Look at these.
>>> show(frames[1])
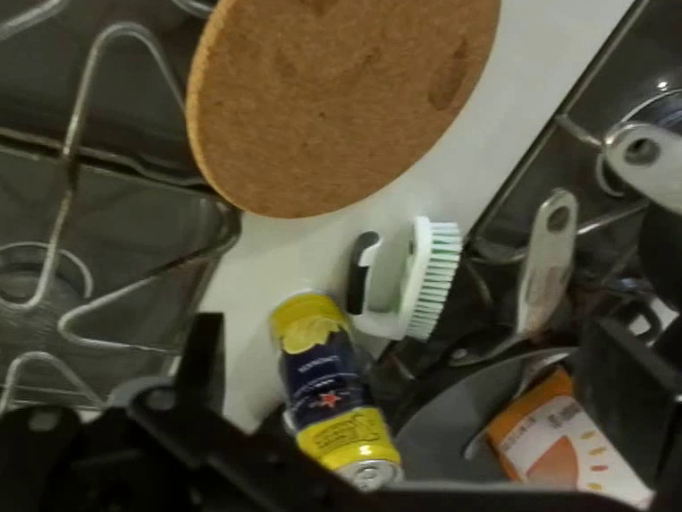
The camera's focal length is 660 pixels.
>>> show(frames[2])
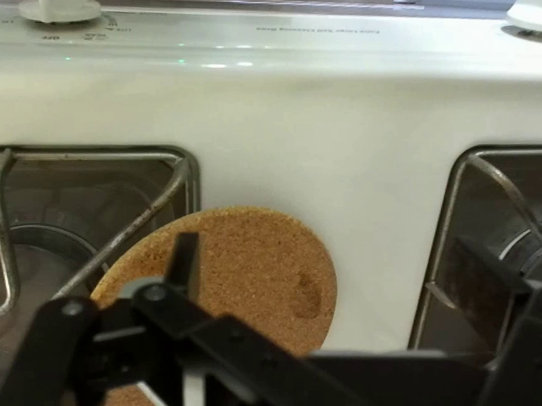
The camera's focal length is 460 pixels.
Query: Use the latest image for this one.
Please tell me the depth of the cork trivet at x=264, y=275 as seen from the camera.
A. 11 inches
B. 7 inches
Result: A
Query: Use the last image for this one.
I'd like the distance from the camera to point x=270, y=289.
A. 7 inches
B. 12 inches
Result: B
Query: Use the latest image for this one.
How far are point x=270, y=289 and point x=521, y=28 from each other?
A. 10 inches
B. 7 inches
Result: A
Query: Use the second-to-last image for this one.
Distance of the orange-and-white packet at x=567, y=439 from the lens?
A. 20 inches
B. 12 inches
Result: A
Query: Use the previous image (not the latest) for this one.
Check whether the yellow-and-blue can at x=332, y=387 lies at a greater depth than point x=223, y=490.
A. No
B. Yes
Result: B
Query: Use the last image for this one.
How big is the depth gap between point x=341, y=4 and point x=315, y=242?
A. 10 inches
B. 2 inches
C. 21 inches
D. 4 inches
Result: B
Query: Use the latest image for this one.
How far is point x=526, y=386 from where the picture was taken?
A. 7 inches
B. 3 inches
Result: B
